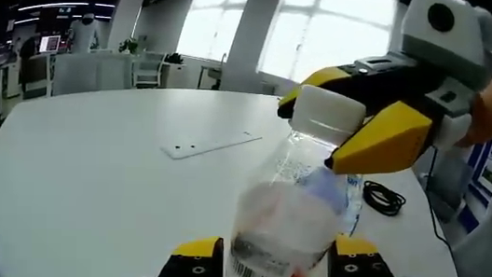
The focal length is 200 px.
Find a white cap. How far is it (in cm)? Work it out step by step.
Position in the image: (327, 116)
Edges: (319, 138), (335, 94)
Size in the image = √((335 - 319)² + (138 - 94)²) = 47 px
Real size ≈ 2.0 cm
Depth = focal length · real size / size in the image = 200 · 2.0 / 47 = 8.5 cm
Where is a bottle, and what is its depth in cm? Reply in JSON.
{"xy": [292, 207], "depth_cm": 7.8}
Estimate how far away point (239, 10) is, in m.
2.832
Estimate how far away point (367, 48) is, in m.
2.085
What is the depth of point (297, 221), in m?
0.078
